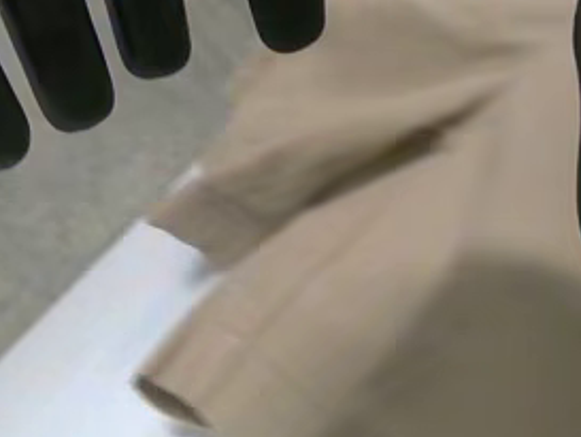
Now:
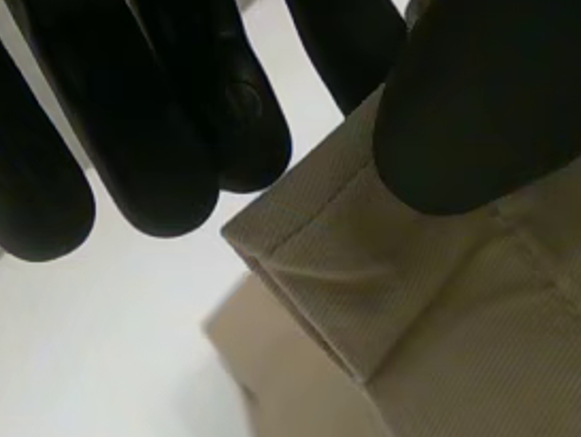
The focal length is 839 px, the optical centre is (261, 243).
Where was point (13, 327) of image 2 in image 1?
[124, 297]
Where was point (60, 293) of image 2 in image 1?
[167, 264]
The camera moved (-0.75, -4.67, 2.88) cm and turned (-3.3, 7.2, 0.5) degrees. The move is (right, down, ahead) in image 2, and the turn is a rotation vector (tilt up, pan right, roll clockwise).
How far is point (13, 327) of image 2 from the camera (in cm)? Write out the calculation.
Match in image 1: (124, 297)
Lens distortion: small
Corrected for the turn = (124, 297) rotated by (3.3, -7.2, -0.5) degrees = (14, 251)
Shift in y = 251 - 327 = -76 px
Pixels from centre = 251 - 243 = 8 px
Depth = (focal length * move down - pixels from centre * move ahead) / shift = (839 * (-4.67) - 8 * 2.88) / (-76) = (-3918.13 - 23.04) / (-76) = -3941.17 / (-76) = 51.9 cm
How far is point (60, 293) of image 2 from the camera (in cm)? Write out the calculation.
Match in image 1: (167, 264)
Lens distortion: small
Corrected for the turn = (167, 264) rotated by (3.3, -7.2, -0.5) degrees = (58, 217)
Shift in y = 217 - 293 = -76 px
Pixels from centre = 217 - 243 = -26 px
Depth = (focal length * move down - pixels from centre * move ahead) / shift = (839 * (-4.67) - (-26) * 2.88) / (-76) = (-3918.13 - (-74.88)) / (-76) = -3843.25 / (-76) = 50.6 cm
